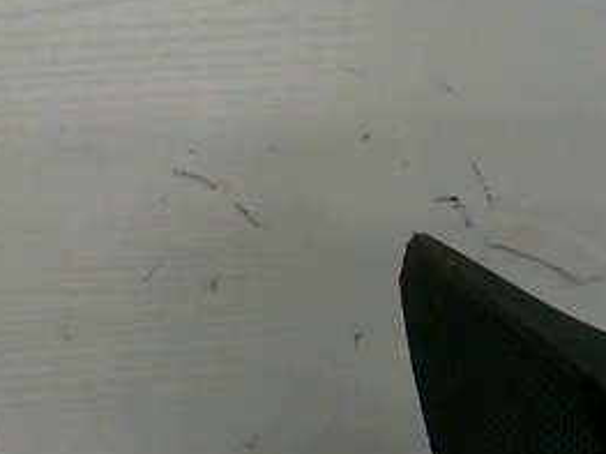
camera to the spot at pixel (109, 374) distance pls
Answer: 311 millimetres
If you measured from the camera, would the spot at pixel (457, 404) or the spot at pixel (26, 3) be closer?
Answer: The spot at pixel (457, 404)
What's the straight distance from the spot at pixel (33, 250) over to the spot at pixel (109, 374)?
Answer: 50 millimetres
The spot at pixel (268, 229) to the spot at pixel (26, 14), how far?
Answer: 111 millimetres
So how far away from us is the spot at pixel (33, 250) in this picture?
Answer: 306 millimetres
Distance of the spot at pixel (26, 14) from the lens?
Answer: 298 millimetres
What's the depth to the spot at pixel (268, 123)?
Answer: 304 millimetres
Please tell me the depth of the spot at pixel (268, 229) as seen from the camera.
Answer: 307 millimetres
